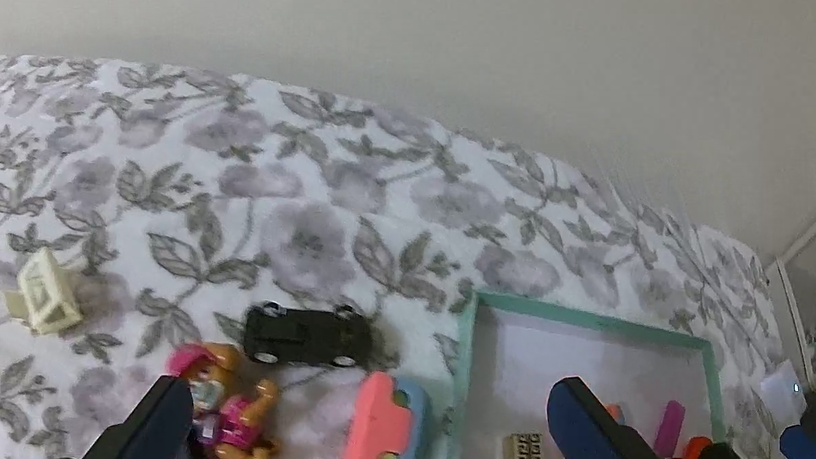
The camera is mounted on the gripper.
Which direction, left or right from the camera's perspective, does the cream toy travel if someone pushes it directly away from the black toy car?
Answer:
Left.
If you extend the line from the pink-orange figurine through the pink-blue block at column 387, row 434 beyond the pink-blue block at column 387, row 434, does it keep heading left or right horizontally?
Answer:
Right.
Seen from the camera, is the motion left or right when the hand shifts sideways from where the pink-orange figurine is to where the cream toy is?
Answer:
Left.
Scanning upward from the bottom edge of the image, which of the cream toy or the pink-orange figurine do you hit first?
Answer:
The pink-orange figurine.
If this photo were turned upside down, which would then appear higher in it: the pink-blue block at column 387, row 434 or the cream toy?
Answer:
The pink-blue block.
